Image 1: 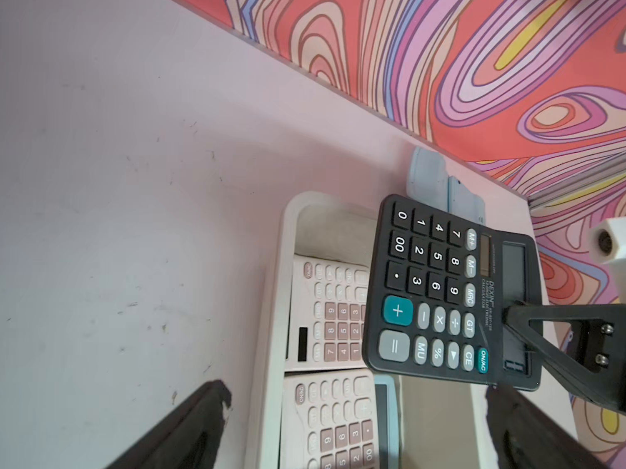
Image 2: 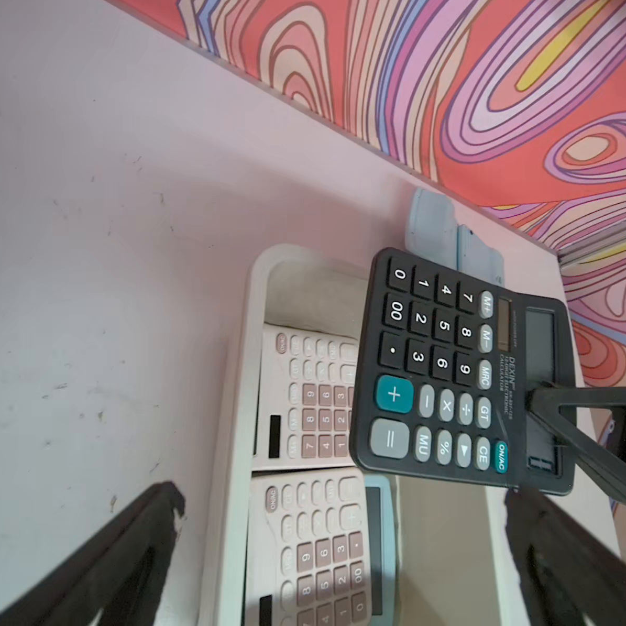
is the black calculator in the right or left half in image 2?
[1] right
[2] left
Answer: [1] right
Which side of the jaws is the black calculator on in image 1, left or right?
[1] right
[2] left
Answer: [1] right
